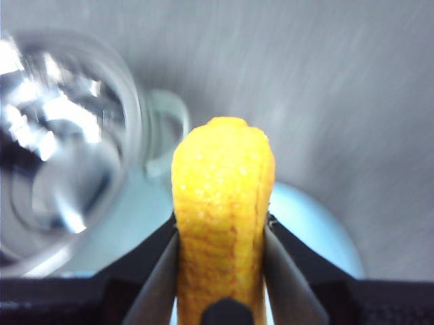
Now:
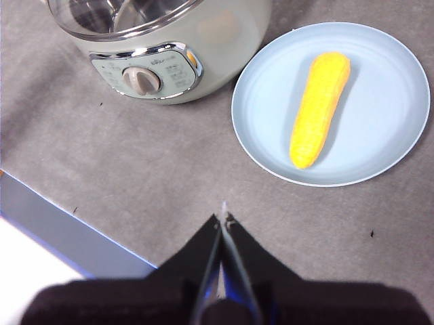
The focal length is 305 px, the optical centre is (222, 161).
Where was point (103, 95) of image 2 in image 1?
out of view
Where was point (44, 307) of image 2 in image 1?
on the gripper
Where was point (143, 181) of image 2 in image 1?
out of view
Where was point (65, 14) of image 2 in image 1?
out of view
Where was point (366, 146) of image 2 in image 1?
out of view
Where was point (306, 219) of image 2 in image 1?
out of view
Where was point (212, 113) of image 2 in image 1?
hidden
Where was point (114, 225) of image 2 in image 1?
out of view
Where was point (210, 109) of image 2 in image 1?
hidden
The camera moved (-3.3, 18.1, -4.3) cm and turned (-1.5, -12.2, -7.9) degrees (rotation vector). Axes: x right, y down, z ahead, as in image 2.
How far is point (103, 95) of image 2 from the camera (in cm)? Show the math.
Match in image 1: out of view, so can't triangulate
Estimated depth ≈ 45.7 cm
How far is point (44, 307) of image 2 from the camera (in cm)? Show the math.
Match in image 1: it moves with the camera, so can't triangulate
Estimated depth ≈ 5.2 cm
